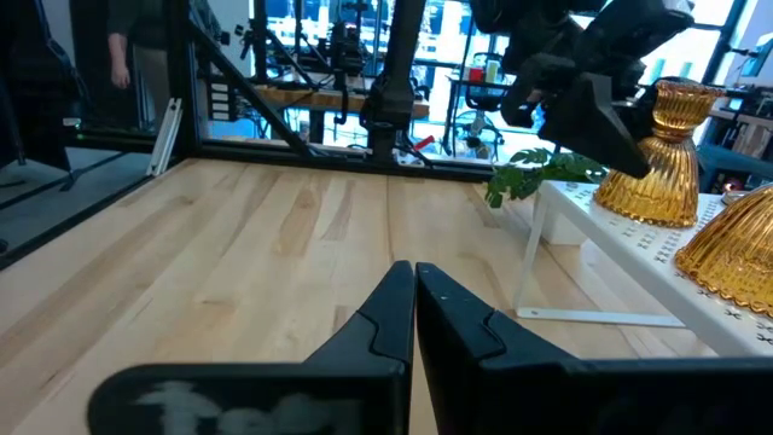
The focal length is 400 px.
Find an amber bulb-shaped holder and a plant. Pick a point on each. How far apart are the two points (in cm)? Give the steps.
Amber bulb-shaped holder: pixel (656, 199), depth ≈ 26.2 cm
Plant: pixel (516, 180), depth ≈ 54.0 cm
Difference across the image ≈ 3.8 cm
Depth difference = 54.0 - 26.2 = 27.8 cm
Total distance = √(difference across the image² + depth difference²) = √(3.8² + 27.8²) = 28.1 cm
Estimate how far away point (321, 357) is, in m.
0.060
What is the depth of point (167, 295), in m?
0.366
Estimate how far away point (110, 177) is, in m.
0.630
